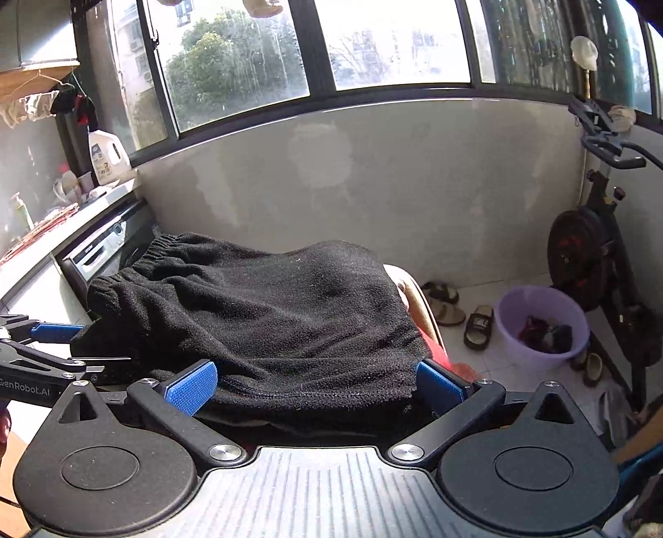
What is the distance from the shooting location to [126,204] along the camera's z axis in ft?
4.015

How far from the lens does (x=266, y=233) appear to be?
142.1 centimetres

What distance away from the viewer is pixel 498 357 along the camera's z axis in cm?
115.4

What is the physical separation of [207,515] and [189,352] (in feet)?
0.558

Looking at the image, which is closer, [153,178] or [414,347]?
[414,347]

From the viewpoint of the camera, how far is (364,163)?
1.233 meters

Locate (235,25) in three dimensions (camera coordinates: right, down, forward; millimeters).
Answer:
(-373, -1214, 1023)

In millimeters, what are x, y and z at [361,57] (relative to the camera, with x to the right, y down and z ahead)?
(200, -1014, 1085)

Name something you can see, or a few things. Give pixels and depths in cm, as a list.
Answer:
- lilac basin (543, 327): 115.4 cm

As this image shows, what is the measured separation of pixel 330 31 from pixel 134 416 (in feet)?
4.930

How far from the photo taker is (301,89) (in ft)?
3.940

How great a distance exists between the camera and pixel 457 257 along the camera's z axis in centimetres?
144.3

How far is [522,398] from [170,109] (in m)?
1.691

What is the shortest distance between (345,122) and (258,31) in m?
0.633

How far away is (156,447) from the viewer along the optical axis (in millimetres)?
53

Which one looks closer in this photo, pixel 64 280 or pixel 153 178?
pixel 64 280

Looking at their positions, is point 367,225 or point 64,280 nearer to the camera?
point 64,280

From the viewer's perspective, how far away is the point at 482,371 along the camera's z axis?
1.132 m
